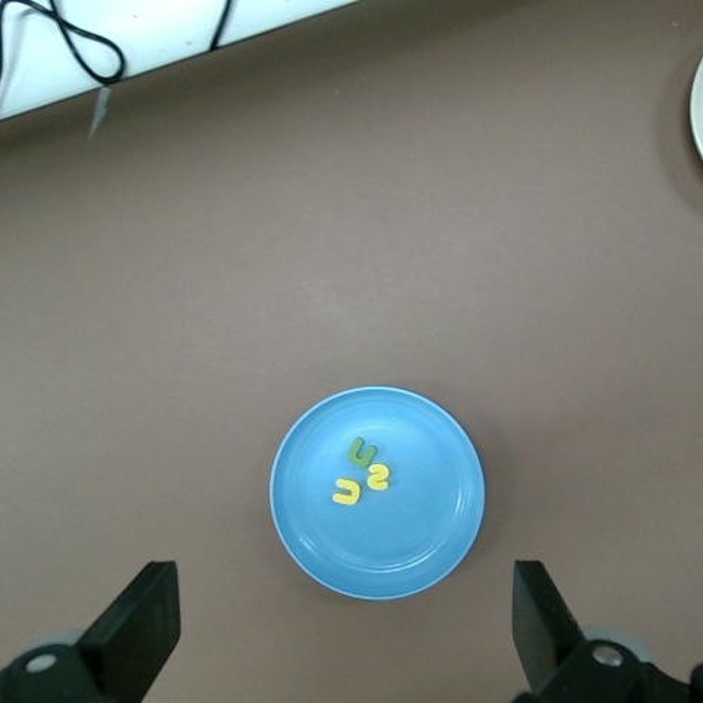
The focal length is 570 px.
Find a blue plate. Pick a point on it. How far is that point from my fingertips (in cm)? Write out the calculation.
Where the fingertips would meet: at (348, 572), depth ≈ 16.4 cm
Blue plate: at (377, 476), depth ≈ 53.6 cm
Forward = object depth - fingertip depth = 53.6 - 16.4 = 37.2 cm
Right of the fingertips ≈ 0.4 cm
Down from the fingertips ≈ 5.0 cm
Straight-line distance = √(forward² + right² + down²) = √(37.2² + 0.4² + 5.0²) = 37.5 cm
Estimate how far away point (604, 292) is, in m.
0.54
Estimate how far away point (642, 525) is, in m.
0.54
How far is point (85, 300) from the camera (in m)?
0.56
